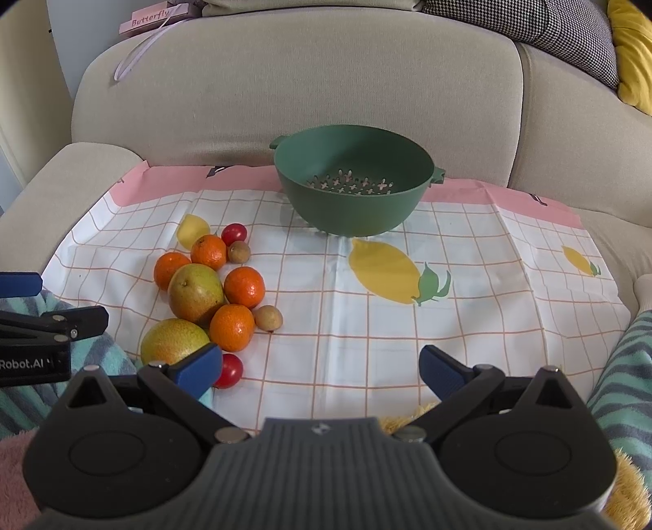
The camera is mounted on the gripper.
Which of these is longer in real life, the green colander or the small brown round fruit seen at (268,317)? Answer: The green colander
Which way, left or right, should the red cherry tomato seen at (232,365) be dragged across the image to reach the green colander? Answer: Right
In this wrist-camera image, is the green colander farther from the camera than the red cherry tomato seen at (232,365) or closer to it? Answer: Farther
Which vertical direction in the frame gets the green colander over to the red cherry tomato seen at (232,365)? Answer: Down
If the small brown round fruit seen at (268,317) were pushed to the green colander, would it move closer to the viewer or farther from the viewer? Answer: Farther
